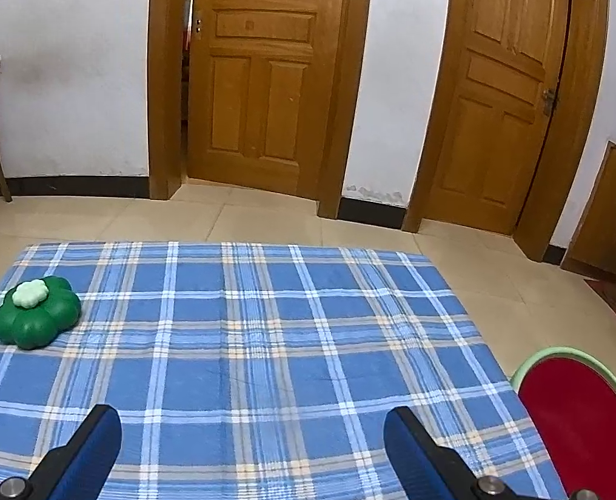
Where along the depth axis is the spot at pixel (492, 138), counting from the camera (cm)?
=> Approximately 192.3cm.
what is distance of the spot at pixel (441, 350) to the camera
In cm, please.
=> 35.7cm or so.
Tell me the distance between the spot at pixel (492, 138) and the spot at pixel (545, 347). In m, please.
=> They're about 1.206m apart.
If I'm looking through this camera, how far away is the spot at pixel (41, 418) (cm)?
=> About 21.0cm.
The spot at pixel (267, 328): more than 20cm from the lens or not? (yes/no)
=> yes
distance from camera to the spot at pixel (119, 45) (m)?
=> Roughly 1.448m.
